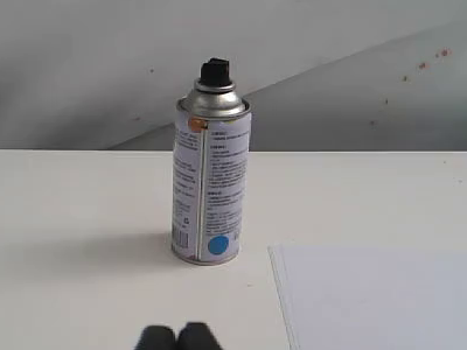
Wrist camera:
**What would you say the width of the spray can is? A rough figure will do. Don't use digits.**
Two inches

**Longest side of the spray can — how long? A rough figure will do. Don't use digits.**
Six inches

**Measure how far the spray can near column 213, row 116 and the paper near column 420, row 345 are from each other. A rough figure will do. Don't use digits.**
Nine inches

